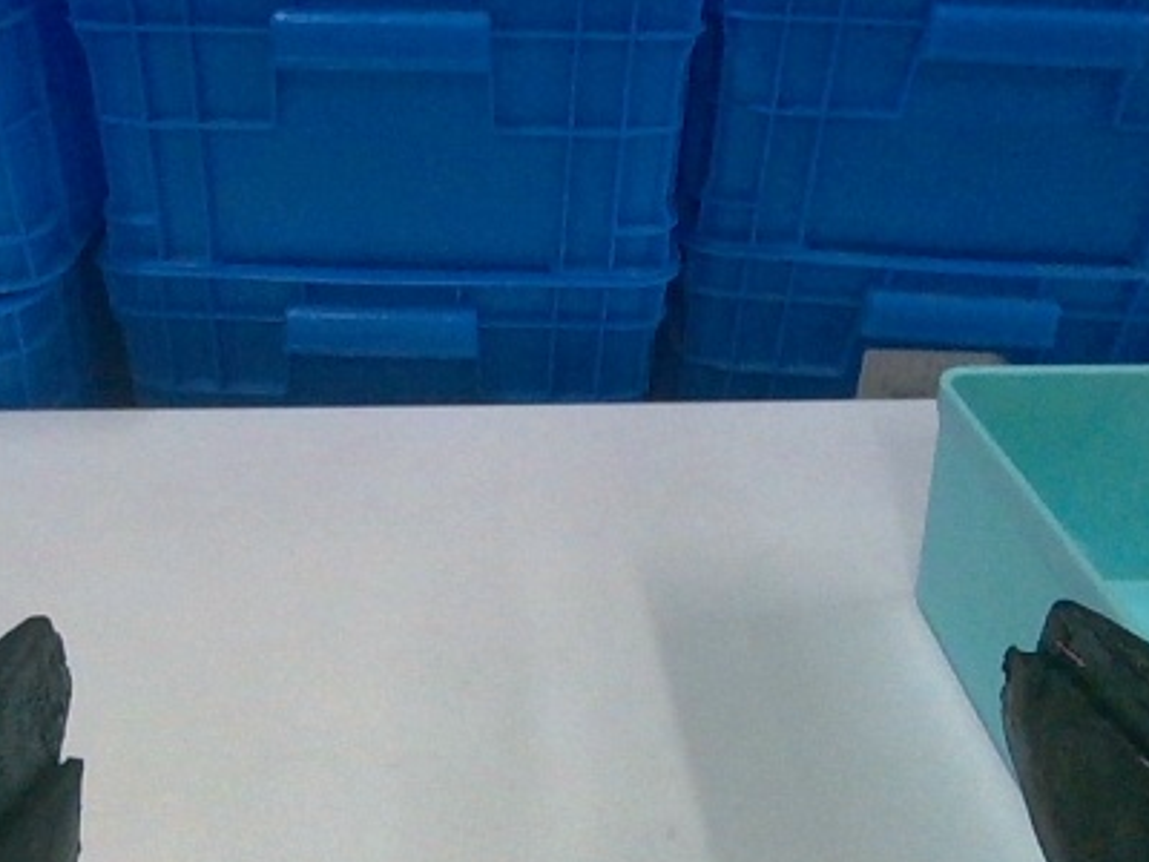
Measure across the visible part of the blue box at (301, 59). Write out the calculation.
True size ≈ 28.9 cm
Edges: (89, 58), (687, 63)
Size in pixels = √((687 − 89)² + (63 − 58)²) = 598 px
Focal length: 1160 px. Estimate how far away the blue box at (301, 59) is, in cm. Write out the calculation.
Distance from the camera = focal length × true size ÷ size in pixels = 1160 × 28.9 ÷ 598 = 56.1 cm
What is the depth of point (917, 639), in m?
0.450
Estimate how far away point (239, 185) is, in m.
0.592
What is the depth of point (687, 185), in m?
0.649
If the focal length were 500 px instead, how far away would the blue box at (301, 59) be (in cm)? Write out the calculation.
Distance from the camera = focal length × true size ÷ size in pixels = 500 × 28.9 ÷ 598 = 24.2 cm
